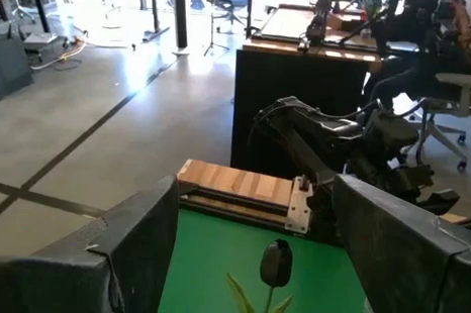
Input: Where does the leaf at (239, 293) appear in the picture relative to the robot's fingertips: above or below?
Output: Below.
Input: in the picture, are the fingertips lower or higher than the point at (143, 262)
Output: Higher.
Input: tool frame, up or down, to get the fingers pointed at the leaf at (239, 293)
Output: Down.
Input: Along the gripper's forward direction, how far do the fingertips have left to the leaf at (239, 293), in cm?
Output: About 18.2 centimeters.
